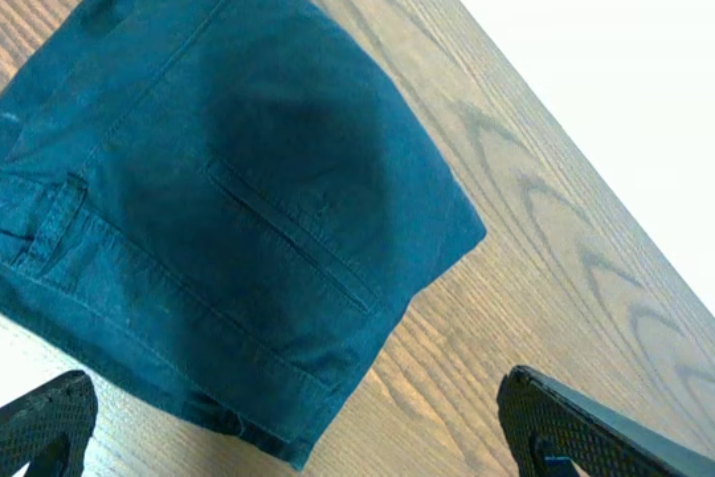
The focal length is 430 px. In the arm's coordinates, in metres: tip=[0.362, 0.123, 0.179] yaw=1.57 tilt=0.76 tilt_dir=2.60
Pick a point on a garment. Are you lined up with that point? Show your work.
Garment: at (196, 184)
Spot straight below the gripper: (169, 344)
Gap right in the image ≈ 0.005 m
Gap up in the image ≈ 0.085 m
Image right, in the arm's axes = (cos(yaw), sin(yaw)) = (cos(1.57), sin(1.57)) = (0.001, 1.000)
Image up, in the arm's axes = (-sin(yaw), cos(yaw)) = (-1.000, 0.001)
Move = gap right * image right + gap up * image up = 0.005 * (0.001, 1.000) + 0.085 * (-1.000, 0.001) = (-0.085, 0.005) m
Goal = tip + move = (0.362, 0.123) + (-0.085, 0.005) = (0.277, 0.128) m
Distance to move = sqrt((-0.085)^2 + 0.005^2) = 0.085 m
Lined up (within 0.02 m)? 0.085 >= 0.02, so no
